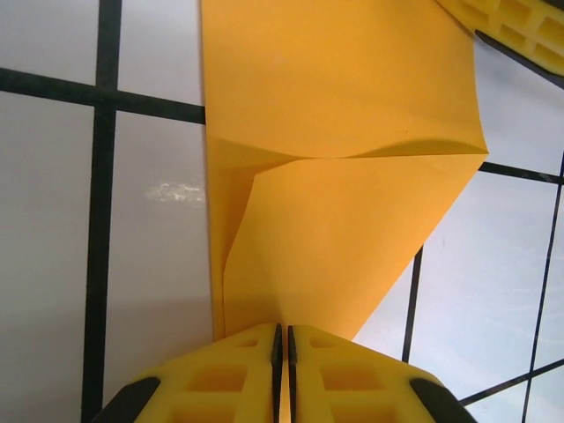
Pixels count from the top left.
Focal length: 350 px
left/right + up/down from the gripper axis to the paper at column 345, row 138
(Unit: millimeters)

17 mm right, then 47 mm up

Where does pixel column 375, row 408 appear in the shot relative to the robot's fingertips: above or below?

below

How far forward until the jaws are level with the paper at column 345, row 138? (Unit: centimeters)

2.9 cm

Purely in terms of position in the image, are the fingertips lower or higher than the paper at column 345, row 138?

lower

